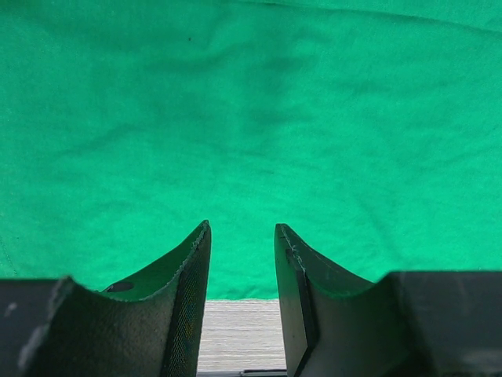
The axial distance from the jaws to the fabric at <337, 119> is 6.8 centimeters.
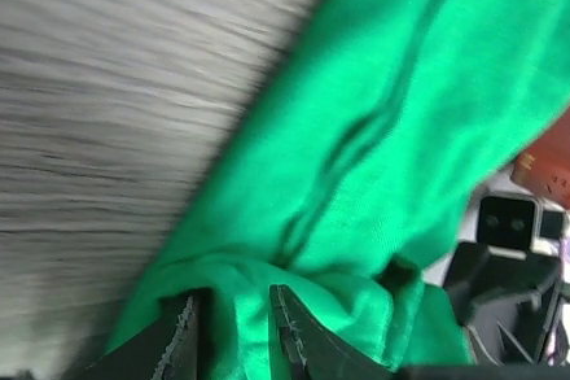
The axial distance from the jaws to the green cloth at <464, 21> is 6.7 centimeters.
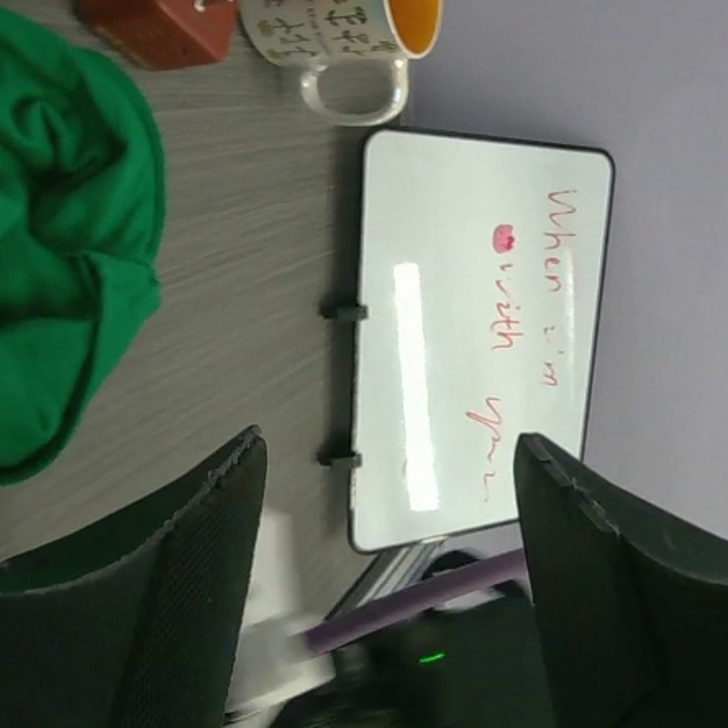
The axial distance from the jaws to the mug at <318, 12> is 34.8 centimeters.
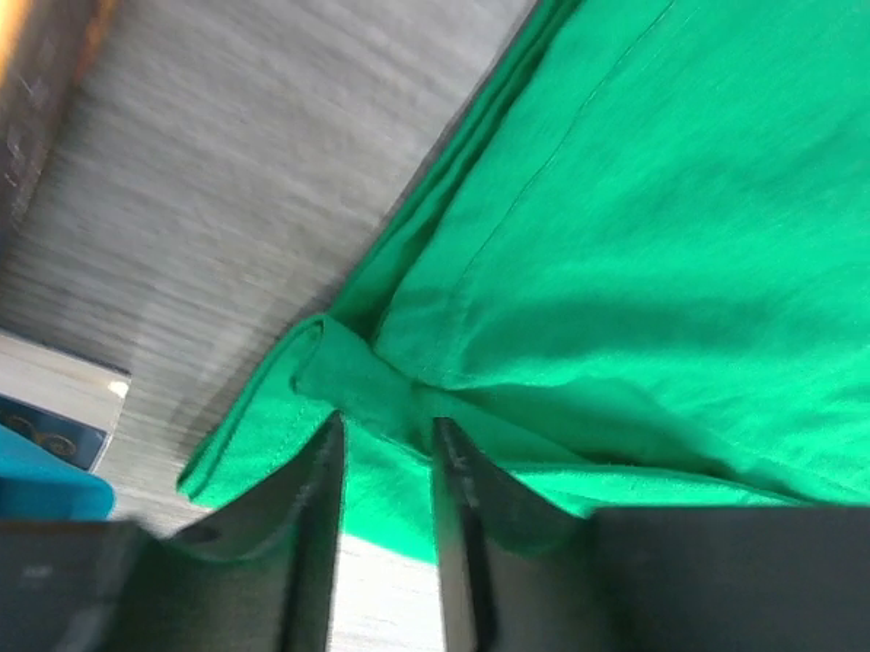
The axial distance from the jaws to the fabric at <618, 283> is 3.8 centimeters.
